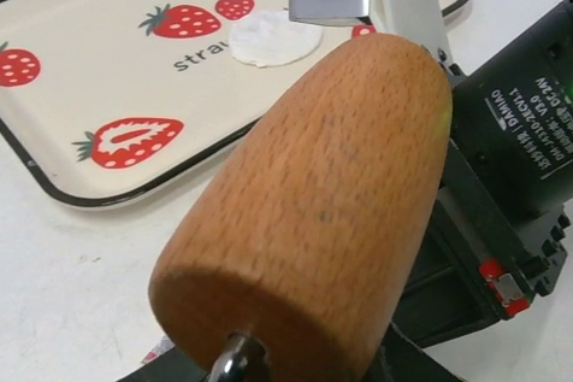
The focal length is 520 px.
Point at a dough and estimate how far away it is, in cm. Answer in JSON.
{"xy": [273, 40], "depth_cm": 39.2}
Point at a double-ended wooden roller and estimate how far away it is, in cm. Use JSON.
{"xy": [288, 257], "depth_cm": 6.9}
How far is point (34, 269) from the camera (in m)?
0.284
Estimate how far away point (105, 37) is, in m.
0.402
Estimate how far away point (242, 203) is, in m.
0.073
